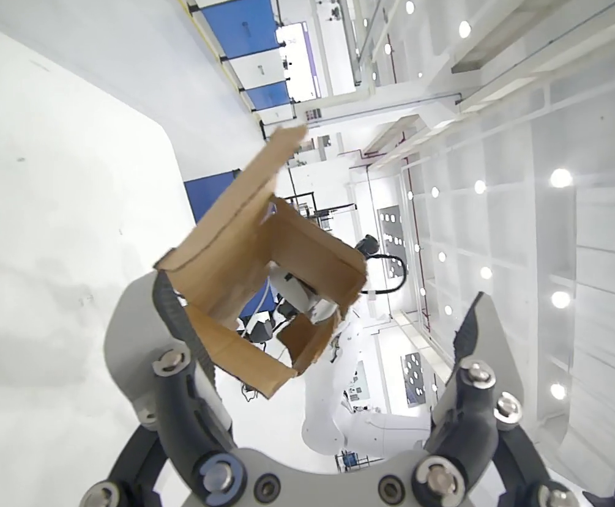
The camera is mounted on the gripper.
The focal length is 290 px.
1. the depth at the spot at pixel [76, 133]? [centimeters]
Depth: 42.4 cm.
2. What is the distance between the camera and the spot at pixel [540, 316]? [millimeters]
Depth: 4976 mm.
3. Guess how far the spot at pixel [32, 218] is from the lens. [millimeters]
I'd estimate 321 mm.
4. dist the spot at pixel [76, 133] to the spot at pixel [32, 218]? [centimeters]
16.6 cm or so.
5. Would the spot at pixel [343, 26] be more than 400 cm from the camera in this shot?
yes
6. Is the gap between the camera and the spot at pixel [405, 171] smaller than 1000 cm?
yes
